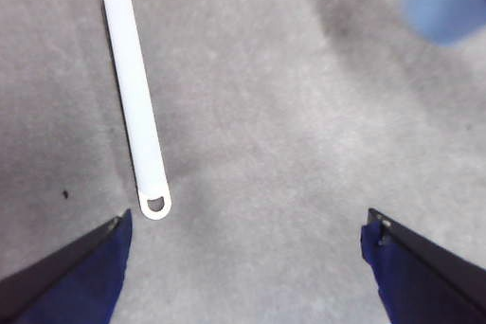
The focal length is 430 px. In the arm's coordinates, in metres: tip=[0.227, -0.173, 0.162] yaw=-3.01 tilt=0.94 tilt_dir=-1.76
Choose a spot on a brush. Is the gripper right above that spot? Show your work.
Brush: pixel (133, 99)
Going straight down, the gripper lands at: (146, 300)
Error right in the image ≈ -0.027 m
Error up in the image ≈ 0.122 m
Image right, in the arm's axes = (cos(yaw), sin(yaw)) = (cos(-3.01), sin(-3.01)) = (-0.991, -0.131)
Image up, in the arm's axes = (-sin(yaw), cos(yaw)) = (0.131, -0.991)
Move = error right × image right + error up × image up = -0.027 × (-0.991, -0.131) + 0.122 × (0.131, -0.991) = (0.043, -0.117) m
Target = tip + move = (0.227, -0.173) + (0.043, -0.117) = (0.270, -0.290) m
Length of the move = √(0.043² + (-0.117)²) = 0.125 m
Lined up (within 0.02 m)? 0.125 ≥ 0.02, so no
